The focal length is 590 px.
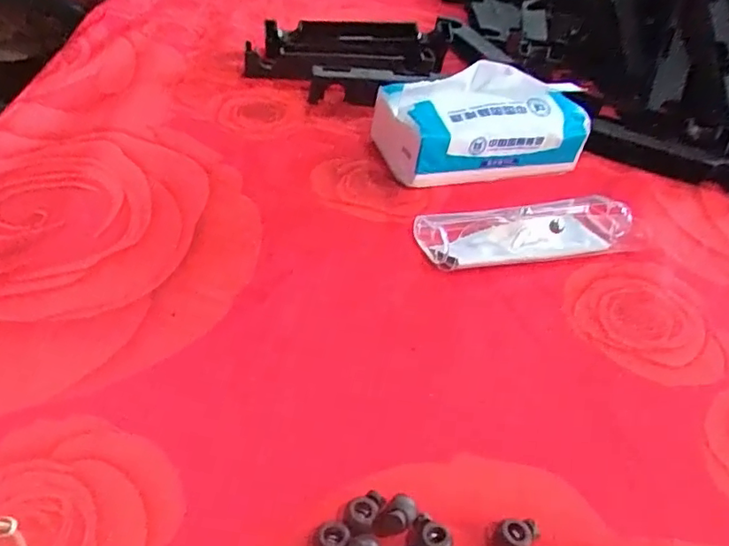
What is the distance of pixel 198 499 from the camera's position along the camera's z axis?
255 millimetres

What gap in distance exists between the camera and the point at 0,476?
250 mm

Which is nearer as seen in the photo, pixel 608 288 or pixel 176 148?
pixel 608 288

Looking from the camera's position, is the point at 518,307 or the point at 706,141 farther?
the point at 706,141

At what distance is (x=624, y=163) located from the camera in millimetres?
511

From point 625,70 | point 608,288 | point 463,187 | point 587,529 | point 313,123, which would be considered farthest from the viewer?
point 625,70

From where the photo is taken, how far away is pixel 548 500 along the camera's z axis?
0.27 m

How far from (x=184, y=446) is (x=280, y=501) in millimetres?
54

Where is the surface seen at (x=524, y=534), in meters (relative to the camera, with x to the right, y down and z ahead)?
(0.066, 0.109, 0.244)

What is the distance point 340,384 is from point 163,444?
0.301 ft

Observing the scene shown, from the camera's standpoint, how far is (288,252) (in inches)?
15.32

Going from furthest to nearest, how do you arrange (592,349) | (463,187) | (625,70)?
1. (625,70)
2. (463,187)
3. (592,349)

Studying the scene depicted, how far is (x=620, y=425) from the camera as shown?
0.979ft

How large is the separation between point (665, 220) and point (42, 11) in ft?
2.51

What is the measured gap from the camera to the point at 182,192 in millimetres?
426

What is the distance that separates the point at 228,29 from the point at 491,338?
0.53 m

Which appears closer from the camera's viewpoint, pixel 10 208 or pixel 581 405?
pixel 581 405

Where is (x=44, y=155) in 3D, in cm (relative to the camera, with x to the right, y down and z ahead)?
(-23.6, -8.7, 43.3)

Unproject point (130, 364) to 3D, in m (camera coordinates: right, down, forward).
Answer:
(-0.122, 0.048, 0.307)

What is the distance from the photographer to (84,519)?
0.794ft

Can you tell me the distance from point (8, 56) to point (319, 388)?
753 mm

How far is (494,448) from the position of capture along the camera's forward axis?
0.28 metres

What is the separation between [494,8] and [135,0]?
1.528 ft
